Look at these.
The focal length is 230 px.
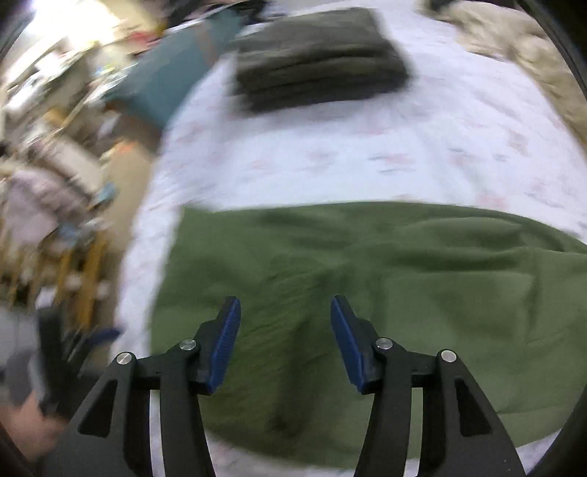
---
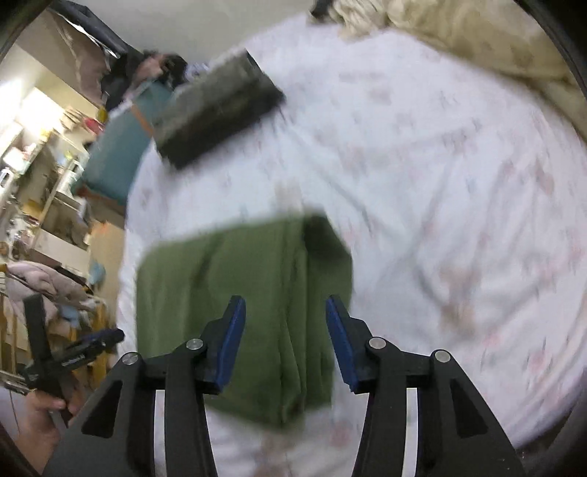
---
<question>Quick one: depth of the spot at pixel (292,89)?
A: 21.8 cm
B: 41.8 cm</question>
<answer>B</answer>
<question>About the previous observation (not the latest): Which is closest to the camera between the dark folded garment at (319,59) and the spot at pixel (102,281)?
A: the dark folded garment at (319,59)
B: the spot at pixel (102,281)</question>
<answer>A</answer>
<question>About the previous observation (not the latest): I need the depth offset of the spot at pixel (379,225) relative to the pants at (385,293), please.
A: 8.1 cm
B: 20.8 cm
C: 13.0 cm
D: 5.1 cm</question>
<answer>D</answer>
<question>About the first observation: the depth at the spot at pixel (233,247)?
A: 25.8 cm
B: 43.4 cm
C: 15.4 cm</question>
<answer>A</answer>
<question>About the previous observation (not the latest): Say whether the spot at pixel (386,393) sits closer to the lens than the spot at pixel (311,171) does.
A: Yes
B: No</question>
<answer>A</answer>
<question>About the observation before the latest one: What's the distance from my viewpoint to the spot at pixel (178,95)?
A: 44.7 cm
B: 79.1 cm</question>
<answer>A</answer>
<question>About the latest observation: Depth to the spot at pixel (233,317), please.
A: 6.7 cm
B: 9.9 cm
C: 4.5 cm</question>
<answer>B</answer>
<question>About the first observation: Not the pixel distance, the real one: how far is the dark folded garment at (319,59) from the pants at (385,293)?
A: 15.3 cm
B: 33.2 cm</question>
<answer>B</answer>
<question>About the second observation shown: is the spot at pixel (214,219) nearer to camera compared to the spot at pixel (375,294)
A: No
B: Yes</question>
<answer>A</answer>
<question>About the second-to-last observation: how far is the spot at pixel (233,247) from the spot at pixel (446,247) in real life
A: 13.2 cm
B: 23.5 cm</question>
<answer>B</answer>
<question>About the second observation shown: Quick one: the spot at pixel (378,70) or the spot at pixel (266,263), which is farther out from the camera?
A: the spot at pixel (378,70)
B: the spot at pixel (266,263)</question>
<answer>A</answer>
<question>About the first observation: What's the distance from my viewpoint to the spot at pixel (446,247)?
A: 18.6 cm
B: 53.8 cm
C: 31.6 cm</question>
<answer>A</answer>
